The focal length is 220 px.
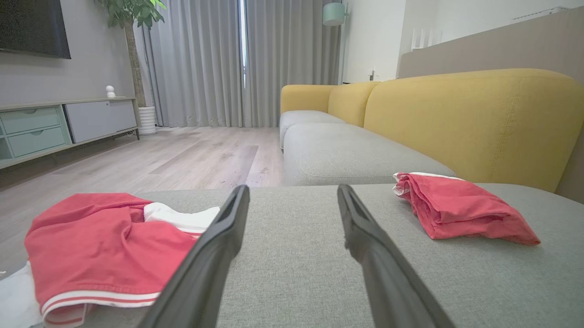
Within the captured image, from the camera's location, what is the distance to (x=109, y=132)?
2129 millimetres

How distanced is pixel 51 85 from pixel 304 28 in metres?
3.066

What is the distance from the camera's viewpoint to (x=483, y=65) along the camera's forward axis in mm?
1021

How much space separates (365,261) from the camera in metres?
0.078

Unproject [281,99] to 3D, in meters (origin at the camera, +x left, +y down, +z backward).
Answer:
(0.134, -0.963, -2.872)

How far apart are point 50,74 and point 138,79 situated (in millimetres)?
974

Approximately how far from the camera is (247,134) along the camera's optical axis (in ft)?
10.000

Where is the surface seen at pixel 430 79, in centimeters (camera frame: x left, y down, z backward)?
(-64.5, -44.2, -101.6)

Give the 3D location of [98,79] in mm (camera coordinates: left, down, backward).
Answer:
(2159, -1050, -2385)

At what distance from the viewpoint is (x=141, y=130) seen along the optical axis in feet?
9.372

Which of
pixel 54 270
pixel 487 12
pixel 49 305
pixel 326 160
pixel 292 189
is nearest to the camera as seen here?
pixel 49 305

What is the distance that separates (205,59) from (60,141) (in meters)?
2.319

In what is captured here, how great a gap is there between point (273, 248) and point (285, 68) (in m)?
3.619

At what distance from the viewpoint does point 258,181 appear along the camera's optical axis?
4.972 ft

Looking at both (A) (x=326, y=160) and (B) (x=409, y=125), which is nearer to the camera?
(A) (x=326, y=160)

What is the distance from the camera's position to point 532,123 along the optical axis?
61.3 cm

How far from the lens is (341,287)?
0.773 ft

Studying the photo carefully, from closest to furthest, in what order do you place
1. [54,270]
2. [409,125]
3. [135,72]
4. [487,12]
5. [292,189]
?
[54,270]
[292,189]
[409,125]
[487,12]
[135,72]

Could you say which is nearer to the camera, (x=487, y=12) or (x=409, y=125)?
(x=409, y=125)

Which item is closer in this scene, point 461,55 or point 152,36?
point 461,55

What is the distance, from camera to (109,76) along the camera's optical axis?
2.550 metres

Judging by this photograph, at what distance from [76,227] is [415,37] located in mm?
2162

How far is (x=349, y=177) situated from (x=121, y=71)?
3.389 metres
